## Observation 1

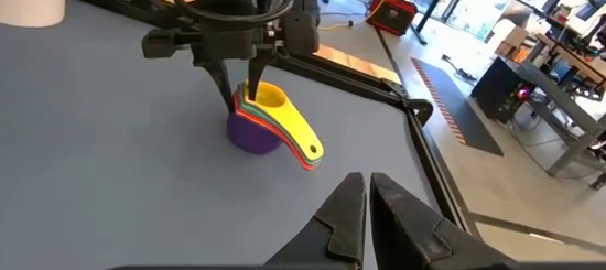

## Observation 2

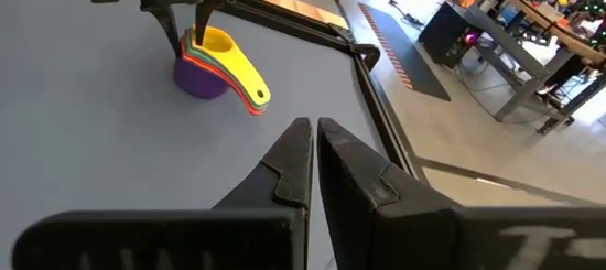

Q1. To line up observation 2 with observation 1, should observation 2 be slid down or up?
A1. down

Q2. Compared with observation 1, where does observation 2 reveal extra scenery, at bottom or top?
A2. bottom

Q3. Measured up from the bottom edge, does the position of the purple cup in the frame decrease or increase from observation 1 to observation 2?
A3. increase

